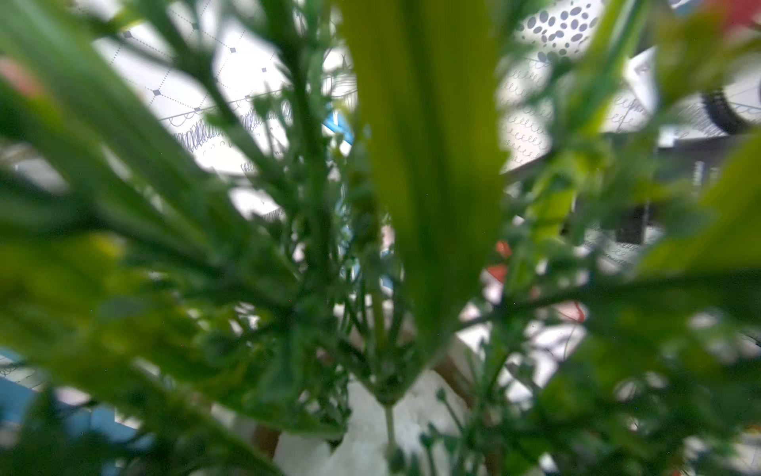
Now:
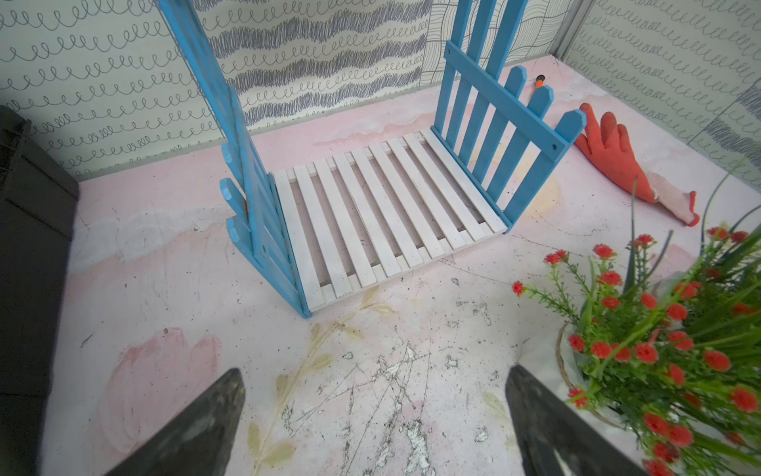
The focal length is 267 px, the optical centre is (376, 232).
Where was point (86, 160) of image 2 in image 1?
out of view
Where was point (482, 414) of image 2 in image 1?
out of view
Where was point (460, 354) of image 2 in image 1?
out of view
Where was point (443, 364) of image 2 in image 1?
out of view
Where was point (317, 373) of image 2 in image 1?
out of view
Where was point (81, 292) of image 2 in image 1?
out of view
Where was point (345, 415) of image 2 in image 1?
out of view
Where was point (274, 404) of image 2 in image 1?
out of view
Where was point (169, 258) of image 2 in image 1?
out of view
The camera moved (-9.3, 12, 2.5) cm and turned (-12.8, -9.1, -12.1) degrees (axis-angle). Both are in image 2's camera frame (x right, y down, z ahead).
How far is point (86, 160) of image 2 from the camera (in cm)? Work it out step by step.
In image 1: out of view, so can't triangulate
Estimated depth ≈ 42.2 cm
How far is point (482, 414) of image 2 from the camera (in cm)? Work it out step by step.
In image 1: out of view, so can't triangulate
Estimated depth ≈ 25.8 cm
